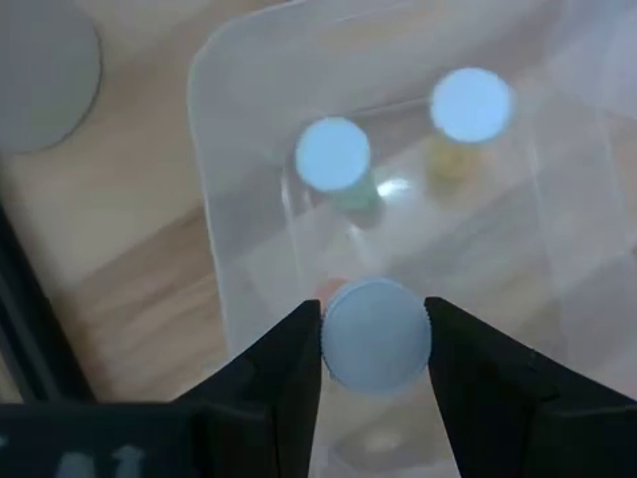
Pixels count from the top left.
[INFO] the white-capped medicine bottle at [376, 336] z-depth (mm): 99
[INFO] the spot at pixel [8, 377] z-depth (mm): 237
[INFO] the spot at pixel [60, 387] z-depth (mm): 216
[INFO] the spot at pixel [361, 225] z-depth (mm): 210
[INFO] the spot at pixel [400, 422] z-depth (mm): 199
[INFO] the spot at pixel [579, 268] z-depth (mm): 191
